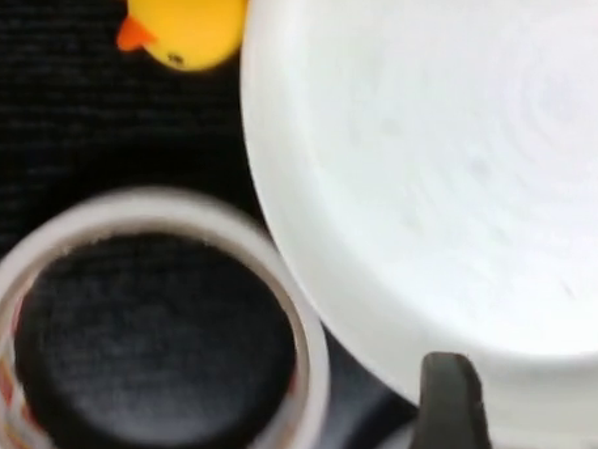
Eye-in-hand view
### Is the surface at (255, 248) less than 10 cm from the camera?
No

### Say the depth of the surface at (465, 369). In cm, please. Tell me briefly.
The surface at (465, 369) lies at roughly 10.4 cm from the camera.

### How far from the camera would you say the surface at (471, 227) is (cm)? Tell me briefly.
The surface at (471, 227) is at a depth of 23.8 cm.

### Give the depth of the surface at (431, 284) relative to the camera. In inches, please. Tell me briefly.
In this image, the depth of the surface at (431, 284) is roughly 9.4 in.

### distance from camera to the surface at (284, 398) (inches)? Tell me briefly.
From the viewpoint of this photo, the surface at (284, 398) is 9.6 in away.

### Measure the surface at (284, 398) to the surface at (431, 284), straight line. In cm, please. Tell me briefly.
Straight-line distance, the surface at (284, 398) to the surface at (431, 284): 5.7 cm.

